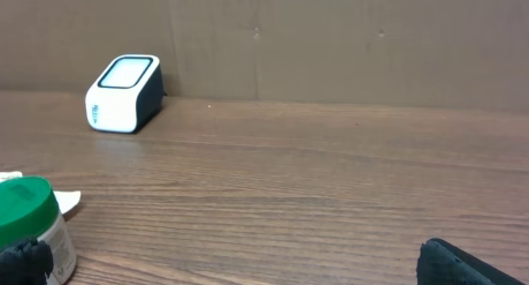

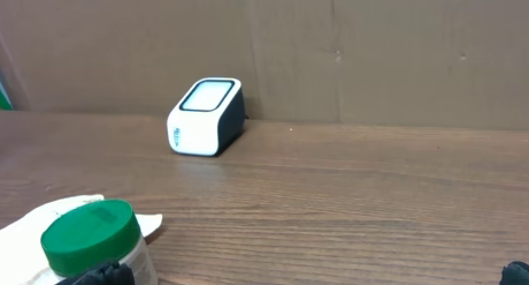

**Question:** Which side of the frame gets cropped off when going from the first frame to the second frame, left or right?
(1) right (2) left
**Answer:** 1

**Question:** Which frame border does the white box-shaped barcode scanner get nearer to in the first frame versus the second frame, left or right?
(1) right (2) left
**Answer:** 2

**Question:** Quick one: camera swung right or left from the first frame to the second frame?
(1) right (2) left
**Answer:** 2

